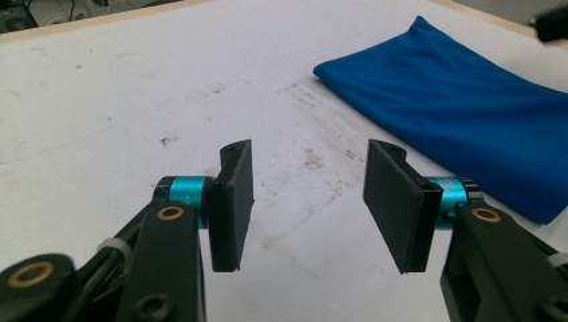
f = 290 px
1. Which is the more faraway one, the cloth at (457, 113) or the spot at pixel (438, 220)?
the cloth at (457, 113)
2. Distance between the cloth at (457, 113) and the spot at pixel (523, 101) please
approx. 7.7 cm
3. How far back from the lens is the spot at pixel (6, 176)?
approx. 19.8 cm
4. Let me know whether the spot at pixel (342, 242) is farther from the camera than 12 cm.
yes
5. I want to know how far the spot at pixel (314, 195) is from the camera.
approx. 20.2 cm
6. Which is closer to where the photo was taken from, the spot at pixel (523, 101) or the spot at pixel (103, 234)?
the spot at pixel (103, 234)
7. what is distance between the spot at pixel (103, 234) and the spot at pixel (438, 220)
approx. 18.0 cm
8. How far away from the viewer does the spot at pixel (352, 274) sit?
approx. 16.5 cm
